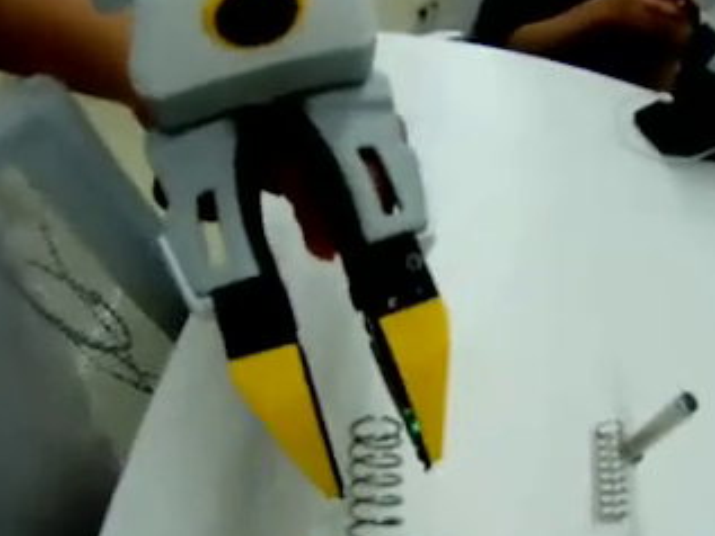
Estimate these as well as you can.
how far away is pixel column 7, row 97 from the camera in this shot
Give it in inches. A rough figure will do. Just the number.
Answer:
7
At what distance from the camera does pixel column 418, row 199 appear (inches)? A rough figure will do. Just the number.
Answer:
6
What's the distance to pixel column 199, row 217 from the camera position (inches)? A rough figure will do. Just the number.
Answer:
6
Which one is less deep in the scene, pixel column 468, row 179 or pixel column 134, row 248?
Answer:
pixel column 134, row 248
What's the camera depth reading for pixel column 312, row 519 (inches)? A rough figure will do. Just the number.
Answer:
7
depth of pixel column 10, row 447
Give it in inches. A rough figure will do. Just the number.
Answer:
8
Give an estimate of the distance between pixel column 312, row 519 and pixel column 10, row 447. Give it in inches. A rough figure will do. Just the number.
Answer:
7
